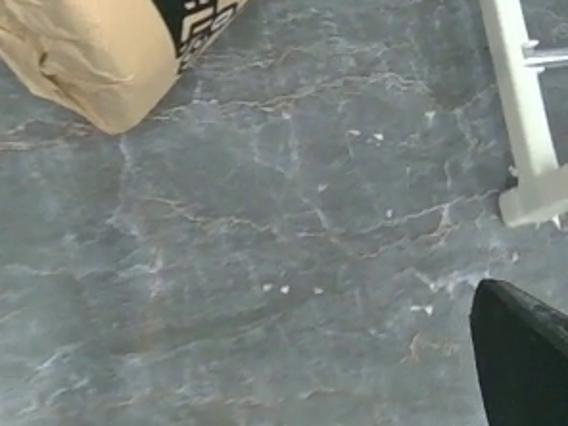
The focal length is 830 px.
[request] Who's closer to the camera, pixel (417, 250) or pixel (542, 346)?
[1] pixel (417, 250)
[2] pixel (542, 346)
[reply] 2
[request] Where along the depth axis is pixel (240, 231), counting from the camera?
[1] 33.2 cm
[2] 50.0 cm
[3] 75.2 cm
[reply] 1
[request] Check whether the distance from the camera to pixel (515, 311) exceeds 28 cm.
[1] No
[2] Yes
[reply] 1
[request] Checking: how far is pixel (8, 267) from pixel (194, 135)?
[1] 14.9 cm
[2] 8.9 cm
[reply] 2
